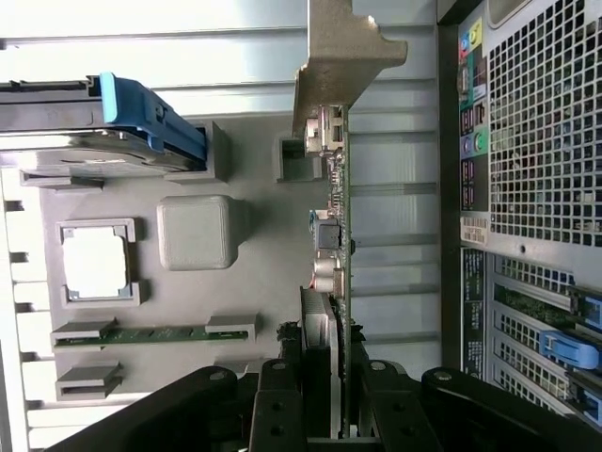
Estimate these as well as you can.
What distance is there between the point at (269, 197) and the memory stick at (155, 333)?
13.1 cm

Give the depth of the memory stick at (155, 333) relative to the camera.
27.2 cm

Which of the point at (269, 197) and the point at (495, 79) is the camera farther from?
The point at (269, 197)

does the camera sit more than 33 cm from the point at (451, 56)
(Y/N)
N

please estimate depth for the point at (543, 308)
21.6 cm

